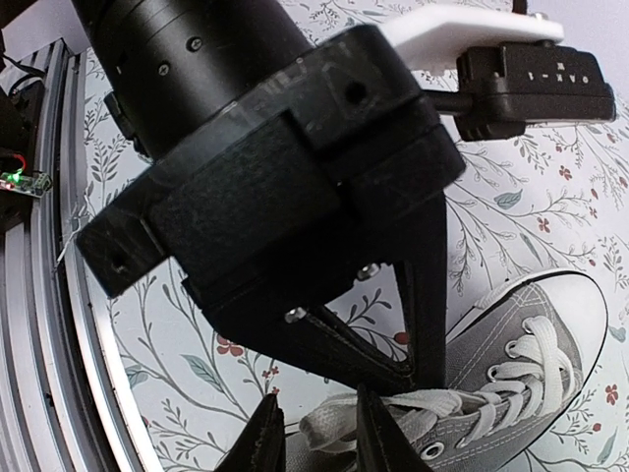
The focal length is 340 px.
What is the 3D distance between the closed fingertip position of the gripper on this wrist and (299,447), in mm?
38

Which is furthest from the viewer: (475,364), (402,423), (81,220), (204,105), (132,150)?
(132,150)

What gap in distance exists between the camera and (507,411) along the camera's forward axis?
0.345ft

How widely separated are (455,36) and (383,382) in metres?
0.100

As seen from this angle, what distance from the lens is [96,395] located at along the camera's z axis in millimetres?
158

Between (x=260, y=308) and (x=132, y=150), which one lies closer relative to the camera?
(x=260, y=308)

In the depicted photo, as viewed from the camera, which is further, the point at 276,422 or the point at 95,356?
the point at 95,356

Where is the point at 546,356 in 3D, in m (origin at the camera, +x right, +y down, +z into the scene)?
(0.102, 0.054, 0.117)

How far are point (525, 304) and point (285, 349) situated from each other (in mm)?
132

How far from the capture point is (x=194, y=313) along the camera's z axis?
17.7cm

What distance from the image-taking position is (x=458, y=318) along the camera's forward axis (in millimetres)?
185

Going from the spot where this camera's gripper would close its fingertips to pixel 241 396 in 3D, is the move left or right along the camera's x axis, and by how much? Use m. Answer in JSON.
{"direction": "left", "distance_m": 0.040}

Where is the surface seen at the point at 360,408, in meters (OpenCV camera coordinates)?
(0.012, 0.046, 0.081)

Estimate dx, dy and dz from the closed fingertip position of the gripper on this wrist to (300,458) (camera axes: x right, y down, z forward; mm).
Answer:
(-7, 34, 16)

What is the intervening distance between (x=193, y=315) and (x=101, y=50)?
144 mm

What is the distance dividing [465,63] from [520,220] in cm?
18.4

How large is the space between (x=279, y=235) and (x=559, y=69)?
0.284 ft

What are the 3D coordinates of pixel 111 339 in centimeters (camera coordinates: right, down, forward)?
(-12.2, 6.3, 16.7)

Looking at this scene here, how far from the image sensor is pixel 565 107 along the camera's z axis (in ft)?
0.225

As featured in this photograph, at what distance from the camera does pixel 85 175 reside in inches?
8.56

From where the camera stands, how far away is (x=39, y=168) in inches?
8.53

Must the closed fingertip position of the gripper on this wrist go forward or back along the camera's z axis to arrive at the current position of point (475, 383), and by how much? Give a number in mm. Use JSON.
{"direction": "forward", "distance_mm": 35}

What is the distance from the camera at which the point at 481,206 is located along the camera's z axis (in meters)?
0.223

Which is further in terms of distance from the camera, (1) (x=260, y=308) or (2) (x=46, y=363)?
(2) (x=46, y=363)

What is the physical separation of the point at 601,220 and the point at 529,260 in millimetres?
115

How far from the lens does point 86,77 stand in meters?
0.274

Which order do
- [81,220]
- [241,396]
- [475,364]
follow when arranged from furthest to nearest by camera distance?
[81,220], [241,396], [475,364]
